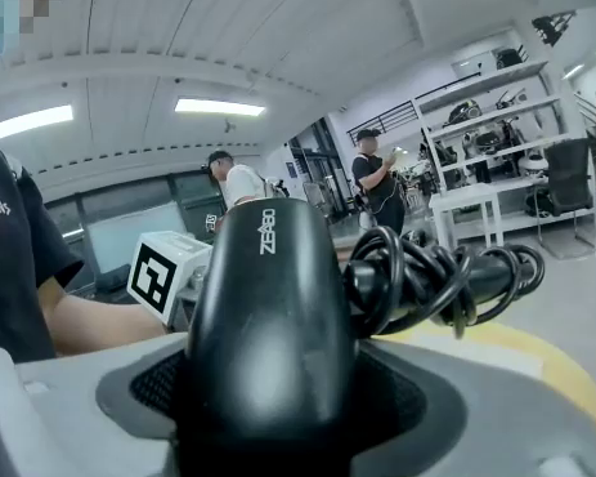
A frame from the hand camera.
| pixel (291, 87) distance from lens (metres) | 2.57 |
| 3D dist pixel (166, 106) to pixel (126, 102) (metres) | 0.54 |
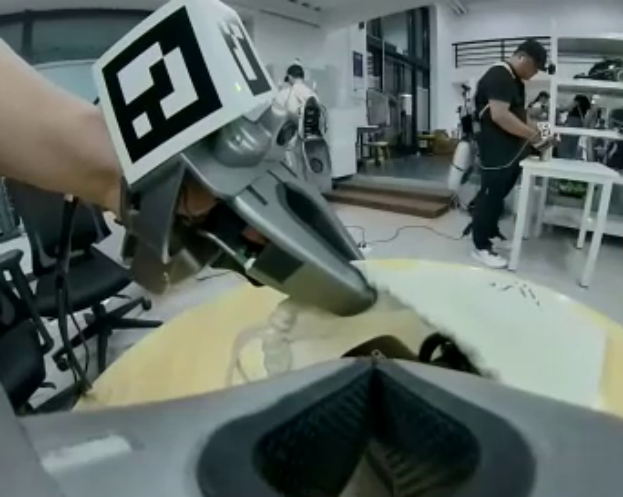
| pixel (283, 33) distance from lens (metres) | 3.41 |
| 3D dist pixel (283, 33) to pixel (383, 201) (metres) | 2.89 |
